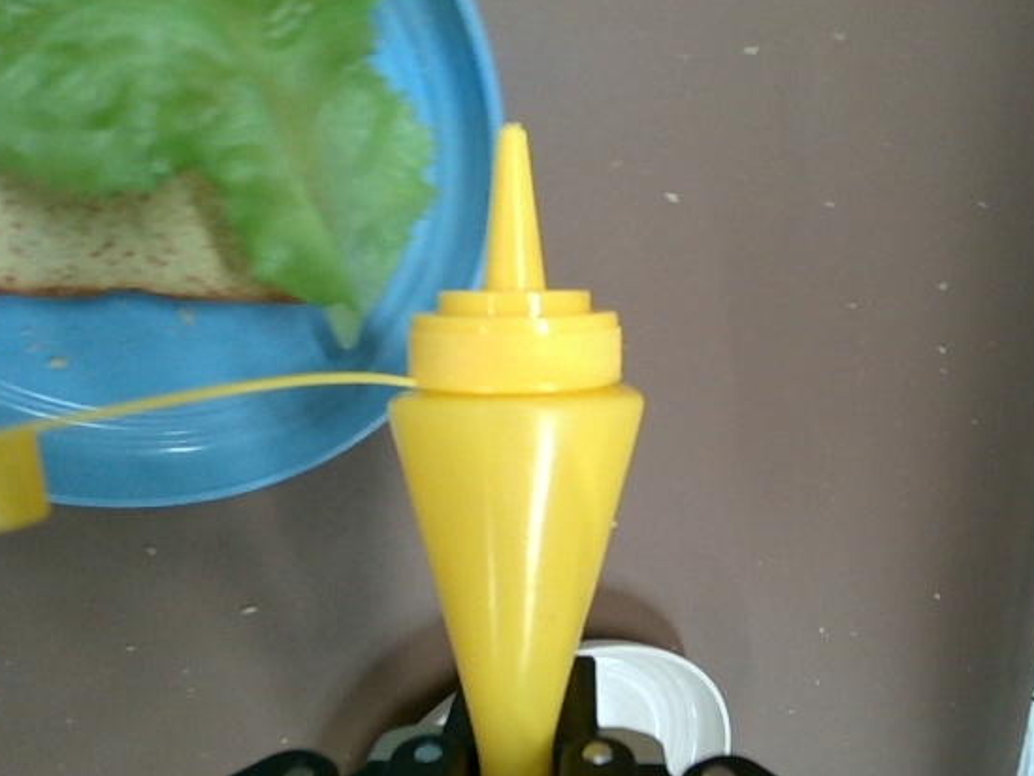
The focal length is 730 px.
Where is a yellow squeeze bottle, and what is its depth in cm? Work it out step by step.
Location: (513, 430)
Opposite edges: (409, 485), (610, 525)
Apparent size = √((610 − 409)² + (525 − 485)²) = 205 px
Real size ≈ 3.4 cm
Depth = focal length × real size / apparent size = 730 × 3.4 / 205 = 12.1 cm
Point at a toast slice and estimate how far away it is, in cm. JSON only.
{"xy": [166, 242], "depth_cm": 19.9}
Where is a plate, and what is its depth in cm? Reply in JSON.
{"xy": [53, 356], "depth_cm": 21.2}
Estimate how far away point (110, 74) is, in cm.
15.6
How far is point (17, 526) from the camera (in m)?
0.229
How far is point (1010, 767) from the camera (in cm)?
61.2
